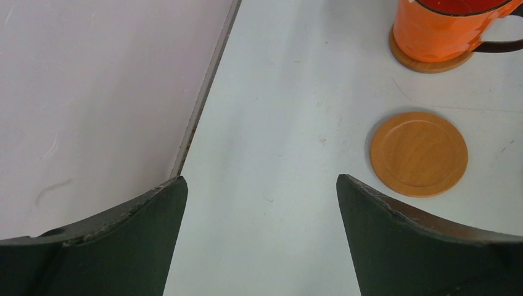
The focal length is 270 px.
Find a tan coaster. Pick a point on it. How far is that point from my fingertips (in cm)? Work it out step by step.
Where the fingertips would meet: at (260, 182), depth ~ 14.9 cm
Tan coaster: at (419, 155), depth ~ 27.2 cm
Ahead = object depth - fingertip depth = 27.2 - 14.9 = 12.3 cm
Right of the fingertips ~ 16.3 cm
Down from the fingertips ~ -1.2 cm
Straight-line distance = sqrt(ahead**2 + right**2 + down**2) = sqrt(12.3**2 + 16.3**2 + (-1.2)**2) = 20.5 cm
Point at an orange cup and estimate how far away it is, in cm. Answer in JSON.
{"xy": [438, 28], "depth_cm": 22.6}
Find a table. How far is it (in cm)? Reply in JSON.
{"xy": [290, 123], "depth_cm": 32.6}
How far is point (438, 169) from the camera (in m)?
0.264
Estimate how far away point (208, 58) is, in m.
0.409
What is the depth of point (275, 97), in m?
0.339
